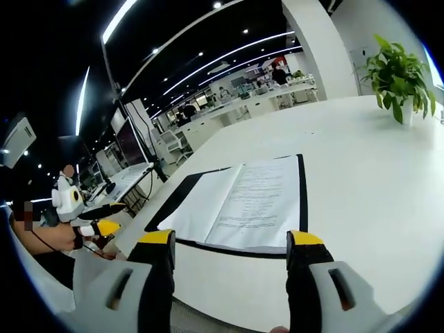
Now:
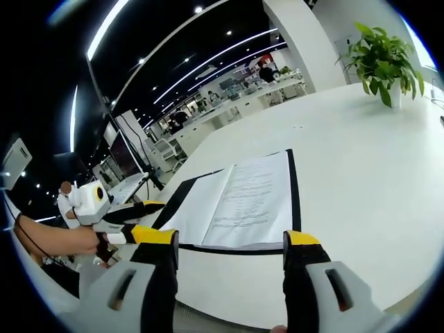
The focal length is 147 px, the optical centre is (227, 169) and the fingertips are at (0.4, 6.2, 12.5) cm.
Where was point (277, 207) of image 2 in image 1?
[285, 211]
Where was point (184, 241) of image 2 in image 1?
[186, 237]
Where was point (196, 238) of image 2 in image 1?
[199, 236]
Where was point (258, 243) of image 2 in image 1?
[264, 246]
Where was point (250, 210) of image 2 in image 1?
[257, 212]
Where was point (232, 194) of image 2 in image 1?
[239, 194]
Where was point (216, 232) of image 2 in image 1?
[221, 231]
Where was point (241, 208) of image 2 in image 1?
[248, 209]
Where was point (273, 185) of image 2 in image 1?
[282, 189]
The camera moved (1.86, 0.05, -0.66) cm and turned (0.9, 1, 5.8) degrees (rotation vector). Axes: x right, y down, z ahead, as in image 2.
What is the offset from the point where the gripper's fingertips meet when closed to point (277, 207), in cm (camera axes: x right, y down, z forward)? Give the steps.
Same point in image 1: (285, 211)
Lens distortion: too large to triangulate
Estimated depth ≈ 26.4 cm
Right of the camera ≈ 9.6 cm
Down from the camera ≈ 7.2 cm
Offset = (right, down, depth) - fingertips = (9.6, 7.2, 26.4) - (0.4, 6.2, 12.5) = (9.2, 1.0, 13.9) cm
Is that point where the fingertips would close? no
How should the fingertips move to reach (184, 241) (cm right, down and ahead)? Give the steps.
Same point in image 1: (186, 237)
Lens distortion: too large to triangulate
Estimated depth ≈ 31.7 cm
Right of the camera ≈ -10.7 cm
Down from the camera ≈ 17.6 cm
Offset = (right, down, depth) - fingertips = (-10.7, 17.6, 31.7) - (0.4, 6.2, 12.5) = (-11.1, 11.4, 19.2) cm
Is that point where the fingertips would close? no
